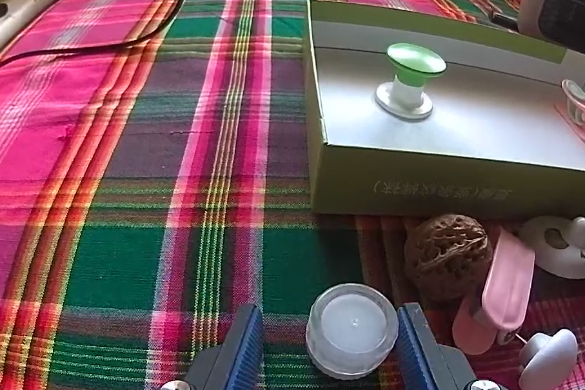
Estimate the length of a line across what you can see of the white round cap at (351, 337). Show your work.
Actual size ≈ 2.9 cm
Endpoints: (351, 283), (351, 378)
Size in pixels = 378 - 283 = 95 px
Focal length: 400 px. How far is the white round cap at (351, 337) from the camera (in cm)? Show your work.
Distance from the camera = focal length × actual size / size in pixels = 400 × 2.9 / 95 = 12.2 cm
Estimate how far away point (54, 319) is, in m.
0.12
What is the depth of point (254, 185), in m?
0.17
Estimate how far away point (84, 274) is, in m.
0.13
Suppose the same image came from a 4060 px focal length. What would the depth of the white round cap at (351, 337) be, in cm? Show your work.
Distance from the camera = focal length × actual size / size in pixels = 4060 × 2.9 / 95 = 123.9 cm
